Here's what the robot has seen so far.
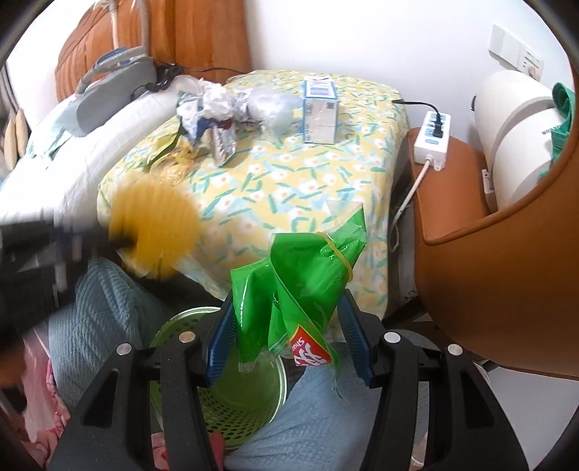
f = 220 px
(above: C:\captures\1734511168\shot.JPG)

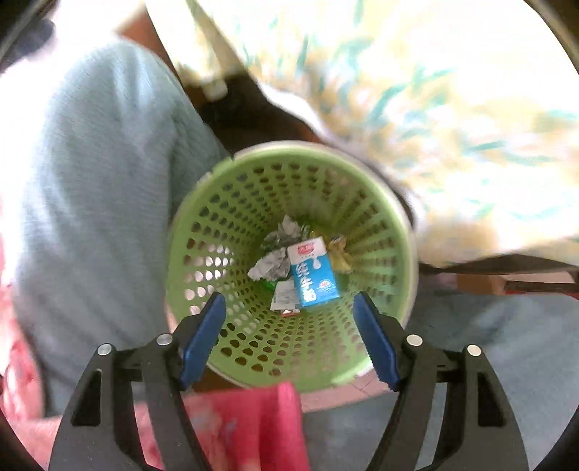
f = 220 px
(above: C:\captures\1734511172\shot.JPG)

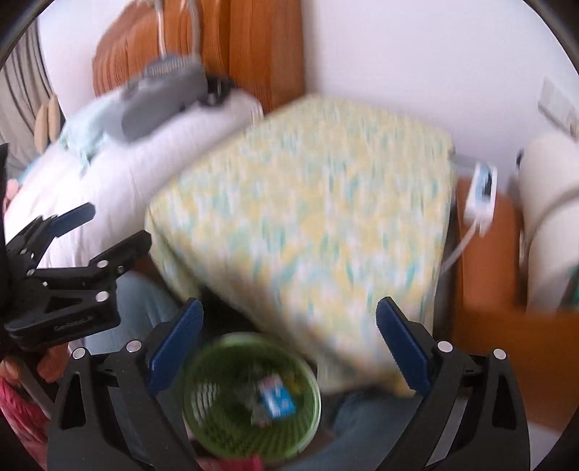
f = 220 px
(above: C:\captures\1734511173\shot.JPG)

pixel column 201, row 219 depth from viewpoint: 274 millimetres.
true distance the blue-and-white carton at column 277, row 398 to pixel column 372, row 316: 428 millimetres.
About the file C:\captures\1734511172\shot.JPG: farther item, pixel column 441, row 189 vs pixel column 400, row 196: Pixel column 400, row 196.
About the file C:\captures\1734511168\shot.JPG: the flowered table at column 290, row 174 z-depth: 234 millimetres.
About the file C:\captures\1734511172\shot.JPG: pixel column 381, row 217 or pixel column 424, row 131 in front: Pixel column 424, row 131.
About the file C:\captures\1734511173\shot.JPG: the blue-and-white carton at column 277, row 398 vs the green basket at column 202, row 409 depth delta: 90 millimetres.
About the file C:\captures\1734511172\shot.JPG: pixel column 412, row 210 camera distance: 170 millimetres.
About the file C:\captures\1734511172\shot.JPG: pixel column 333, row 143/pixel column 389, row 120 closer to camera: Pixel column 389, row 120.
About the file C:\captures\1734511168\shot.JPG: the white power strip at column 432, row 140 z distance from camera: 298 millimetres.
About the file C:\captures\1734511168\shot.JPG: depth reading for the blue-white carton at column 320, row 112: 227 millimetres.
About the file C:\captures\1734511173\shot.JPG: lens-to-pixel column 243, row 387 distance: 512 millimetres.
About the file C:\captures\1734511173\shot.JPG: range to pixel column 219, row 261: 246 millimetres.
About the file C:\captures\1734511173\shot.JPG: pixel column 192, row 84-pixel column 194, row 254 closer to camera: Pixel column 194, row 254.
